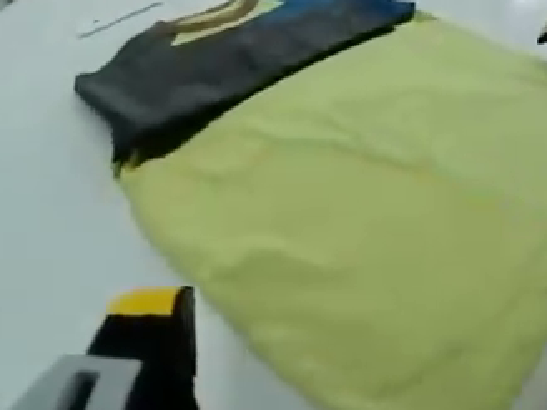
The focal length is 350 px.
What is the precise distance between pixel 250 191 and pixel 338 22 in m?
0.225

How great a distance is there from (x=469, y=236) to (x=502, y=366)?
0.073 metres

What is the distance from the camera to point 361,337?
142 mm

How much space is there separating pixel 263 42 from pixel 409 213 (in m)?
0.214

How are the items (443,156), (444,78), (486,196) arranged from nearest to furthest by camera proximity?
(486,196) → (443,156) → (444,78)

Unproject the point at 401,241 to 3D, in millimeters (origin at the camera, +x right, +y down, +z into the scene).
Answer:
(63, 19, 168)

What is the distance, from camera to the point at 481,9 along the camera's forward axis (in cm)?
36.0

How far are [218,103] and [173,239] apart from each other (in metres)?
0.108

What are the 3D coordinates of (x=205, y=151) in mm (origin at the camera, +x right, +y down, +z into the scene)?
(-44, -32, 221)

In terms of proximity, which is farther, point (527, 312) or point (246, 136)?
point (246, 136)

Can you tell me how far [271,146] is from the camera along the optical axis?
21.9 centimetres

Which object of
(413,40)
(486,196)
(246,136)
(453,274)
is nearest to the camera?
(453,274)

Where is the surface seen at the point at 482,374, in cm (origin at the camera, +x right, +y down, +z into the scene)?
(8.2, 7.9, 12.0)

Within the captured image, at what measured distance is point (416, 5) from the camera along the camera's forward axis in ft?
1.192

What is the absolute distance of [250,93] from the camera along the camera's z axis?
0.832 ft

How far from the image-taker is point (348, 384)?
13.1 centimetres

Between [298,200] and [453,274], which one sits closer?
[453,274]

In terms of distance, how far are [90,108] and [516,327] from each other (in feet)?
1.105

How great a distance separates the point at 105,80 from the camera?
283mm

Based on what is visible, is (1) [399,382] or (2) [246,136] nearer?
(1) [399,382]

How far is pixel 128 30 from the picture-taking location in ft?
1.210

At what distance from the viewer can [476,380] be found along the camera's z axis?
12.0 centimetres

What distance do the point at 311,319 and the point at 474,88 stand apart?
22.8 cm
